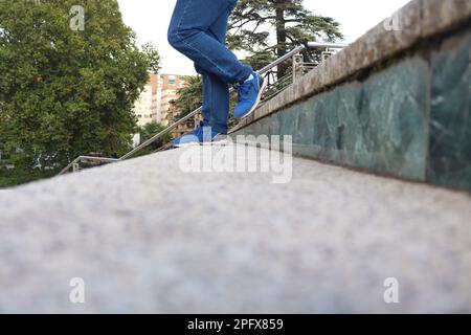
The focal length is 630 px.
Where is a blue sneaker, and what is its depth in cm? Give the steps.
Position in the image: (199, 137)
Edges: (174, 141), (223, 136)
Size in the image = √((223 - 174)² + (141 - 136)²) = 49 px
True size ≈ 26.4 cm
Depth = focal length · true size / size in the image = 630 · 26.4 / 49 = 339.4 cm
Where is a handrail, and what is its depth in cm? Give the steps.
Position in the image: (200, 109)
Edges: (62, 172), (346, 44)
Size in the image = √((346 - 62)² + (172 - 44)²) = 312 px
True size ≈ 240.9 cm
Depth = focal length · true size / size in the image = 630 · 240.9 / 312 = 486.4 cm
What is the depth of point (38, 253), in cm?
192.7
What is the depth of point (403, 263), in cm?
189.8
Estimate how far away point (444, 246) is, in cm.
192.5
